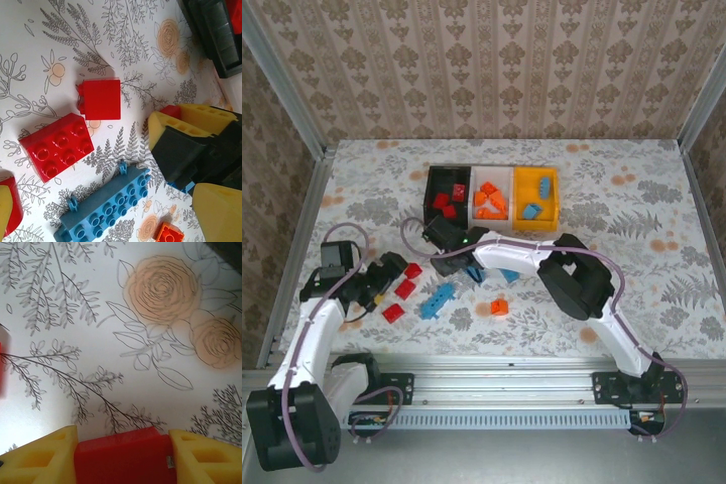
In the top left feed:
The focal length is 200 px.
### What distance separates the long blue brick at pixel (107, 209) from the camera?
Roughly 7.2 in from the viewpoint.

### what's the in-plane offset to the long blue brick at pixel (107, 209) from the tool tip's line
0.2 in to the right and 3.2 in down.

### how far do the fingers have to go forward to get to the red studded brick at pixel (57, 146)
1.9 in or so.

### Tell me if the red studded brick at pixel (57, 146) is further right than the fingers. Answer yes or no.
No.

